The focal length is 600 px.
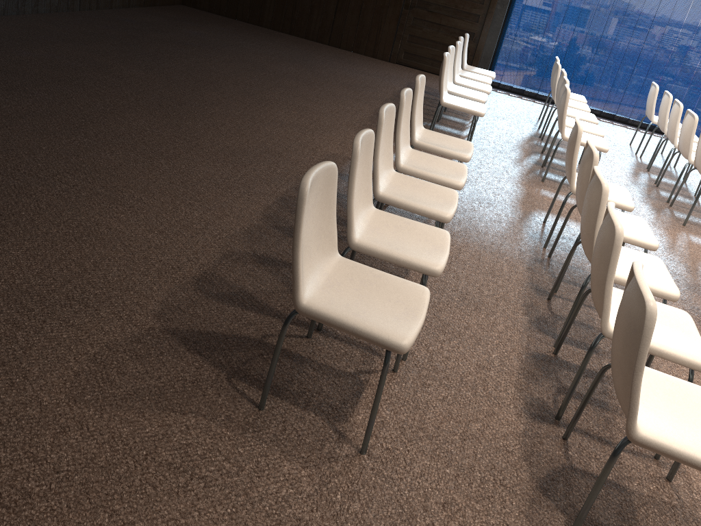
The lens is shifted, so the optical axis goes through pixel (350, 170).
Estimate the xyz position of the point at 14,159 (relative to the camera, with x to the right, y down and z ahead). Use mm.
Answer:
(-2064, -64, 3688)

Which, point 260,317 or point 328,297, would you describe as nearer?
point 328,297

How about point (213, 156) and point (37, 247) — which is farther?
point (213, 156)

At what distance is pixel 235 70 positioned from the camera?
278 inches

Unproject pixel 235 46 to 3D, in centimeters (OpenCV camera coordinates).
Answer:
(-159, -171, 830)

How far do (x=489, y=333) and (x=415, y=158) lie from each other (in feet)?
4.36

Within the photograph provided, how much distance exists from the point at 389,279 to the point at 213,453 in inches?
35.2

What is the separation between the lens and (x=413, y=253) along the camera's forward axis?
2692mm

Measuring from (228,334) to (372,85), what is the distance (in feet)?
18.8

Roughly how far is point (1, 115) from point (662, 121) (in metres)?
6.75

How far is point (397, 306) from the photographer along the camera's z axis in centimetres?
228

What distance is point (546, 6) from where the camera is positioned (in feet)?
30.3

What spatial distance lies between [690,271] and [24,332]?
14.3 ft

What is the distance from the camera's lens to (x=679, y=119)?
6354 mm

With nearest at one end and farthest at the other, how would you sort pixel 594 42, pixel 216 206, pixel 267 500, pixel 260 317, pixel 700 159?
pixel 267 500
pixel 260 317
pixel 216 206
pixel 700 159
pixel 594 42

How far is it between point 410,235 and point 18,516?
6.00ft

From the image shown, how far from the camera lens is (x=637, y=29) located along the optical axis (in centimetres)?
898

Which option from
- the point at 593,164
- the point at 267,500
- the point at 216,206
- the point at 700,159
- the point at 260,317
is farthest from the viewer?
the point at 700,159

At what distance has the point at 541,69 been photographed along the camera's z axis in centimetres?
954

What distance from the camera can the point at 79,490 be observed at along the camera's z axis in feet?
5.89

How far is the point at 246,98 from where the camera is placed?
19.9 ft

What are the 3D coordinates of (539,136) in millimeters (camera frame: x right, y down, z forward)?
(2322, -413, 7361)
